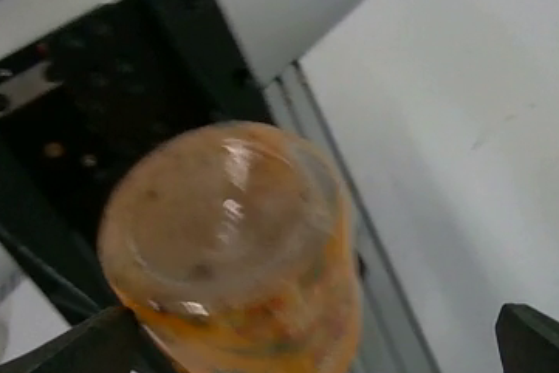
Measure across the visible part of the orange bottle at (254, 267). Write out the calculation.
Actual span ≈ 6.1 cm
Opposite edges: (159, 344), (345, 195)
Apparent span = sqrt((345 - 159)^2 + (344 - 195)^2) = 238 px
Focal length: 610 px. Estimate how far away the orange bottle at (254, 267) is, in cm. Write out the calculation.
Depth = focal length * actual span / apparent span = 610 * 6.1 / 238 = 15.6 cm
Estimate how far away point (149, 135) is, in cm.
22.5
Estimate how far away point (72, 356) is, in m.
0.113
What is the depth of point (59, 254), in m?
0.197
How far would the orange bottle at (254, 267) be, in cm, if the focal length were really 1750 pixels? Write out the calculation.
Depth = focal length * actual span / apparent span = 1750 * 6.1 / 238 = 44.9 cm
